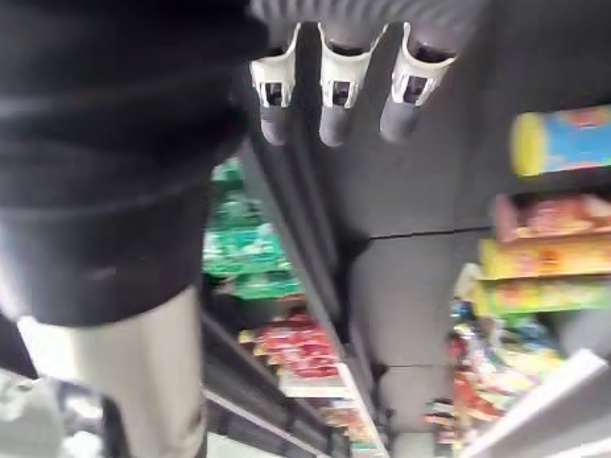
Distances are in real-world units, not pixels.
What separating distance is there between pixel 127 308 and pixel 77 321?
1.0 cm

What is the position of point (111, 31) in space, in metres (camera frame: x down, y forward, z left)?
(-0.026, 0.049, 0.025)

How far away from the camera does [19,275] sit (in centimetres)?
7.1

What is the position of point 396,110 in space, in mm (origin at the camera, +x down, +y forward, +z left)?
(-48, 163, -36)

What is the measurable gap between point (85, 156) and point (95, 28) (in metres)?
0.02

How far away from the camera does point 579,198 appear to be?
552 mm

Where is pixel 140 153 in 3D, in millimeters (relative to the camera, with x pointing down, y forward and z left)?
(-12, 62, 27)

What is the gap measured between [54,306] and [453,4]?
10.4 centimetres

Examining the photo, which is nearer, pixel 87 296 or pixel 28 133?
pixel 28 133

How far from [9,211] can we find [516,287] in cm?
68.4

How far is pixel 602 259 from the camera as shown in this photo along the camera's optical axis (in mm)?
549

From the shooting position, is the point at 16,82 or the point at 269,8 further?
the point at 269,8

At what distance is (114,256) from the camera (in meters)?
0.07

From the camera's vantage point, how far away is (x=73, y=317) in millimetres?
81

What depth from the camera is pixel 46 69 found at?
0.158 ft

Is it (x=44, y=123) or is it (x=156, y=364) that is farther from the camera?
(x=156, y=364)

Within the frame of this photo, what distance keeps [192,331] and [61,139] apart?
0.06 meters

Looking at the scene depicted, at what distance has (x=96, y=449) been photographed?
0.11 meters

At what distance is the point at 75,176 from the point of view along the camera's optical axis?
5.8 cm

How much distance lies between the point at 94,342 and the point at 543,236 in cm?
61.8

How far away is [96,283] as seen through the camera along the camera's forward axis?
76mm
